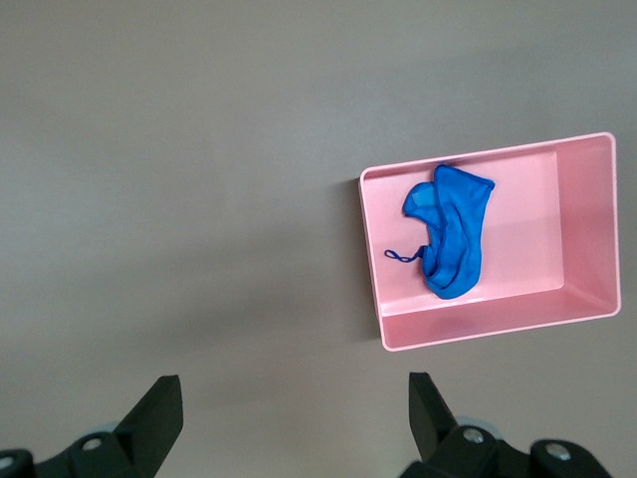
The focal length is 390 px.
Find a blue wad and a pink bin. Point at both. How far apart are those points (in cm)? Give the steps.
Blue wad: pixel (453, 234), depth ≈ 55.9 cm
Pink bin: pixel (478, 329), depth ≈ 53.0 cm
Difference in the image plane ≈ 13.4 cm
Depth difference = 55.9 - 53.0 = 2.9 cm
Total distance = sqrt(difference in the image plane^2 + depth difference^2) = sqrt(13.4^2 + 2.9^2) = 13.7 cm
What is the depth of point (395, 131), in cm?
56.0
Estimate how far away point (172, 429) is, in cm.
14.1
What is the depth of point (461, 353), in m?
0.61
